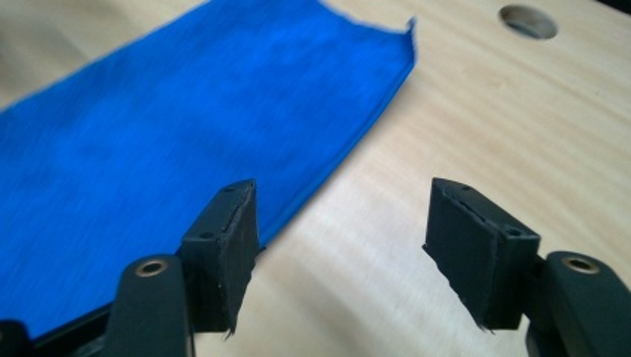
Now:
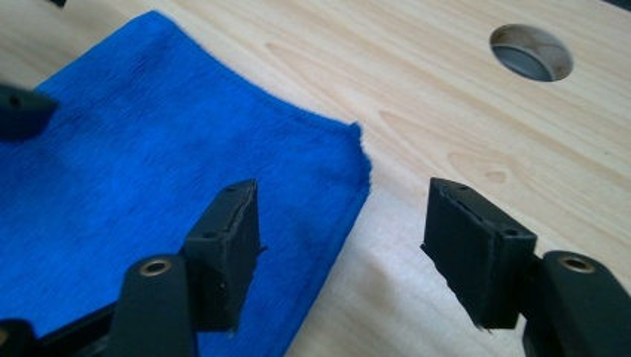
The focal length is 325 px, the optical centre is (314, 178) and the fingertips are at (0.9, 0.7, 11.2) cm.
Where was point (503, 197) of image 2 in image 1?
[499, 95]
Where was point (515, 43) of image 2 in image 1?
[519, 20]
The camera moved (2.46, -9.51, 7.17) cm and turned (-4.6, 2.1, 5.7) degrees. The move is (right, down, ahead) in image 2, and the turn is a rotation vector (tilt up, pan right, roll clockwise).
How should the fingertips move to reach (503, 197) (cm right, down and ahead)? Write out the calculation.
Match in image 1: (499, 95)
Lens distortion: small
With the camera's turn undone = (499, 95) rotated by (4.6, -2.1, -5.7) degrees = (478, 51)
Parallax in y = 51 − 197 = -146 px
Pixels from centre = 51 − 178 = -127 px
Depth = (focal length × move down − pixels from centre × move ahead) / parallax = (325 × (-9.51) − (-127) × 7.17) / (-146) = (-3090.75 − (-910.59)) / (-146) = -2180.16 / (-146) = 14.9 cm
Right of the camera = (x − centre x) × depth / focal length = (503 − 314) × 14.9 / 325 = 8.7 cm
Down from the camera = (y − centre y) × depth / focal length = (197 − 178) × 14.9 / 325 = 0.9 cm
Offset = (right, down, depth) − fingertips = (8.7, 0.9, 14.9) − (0.9, 0.7, 11.2) = (7.8, 0.2, 3.7) cm
Between the fingers? no
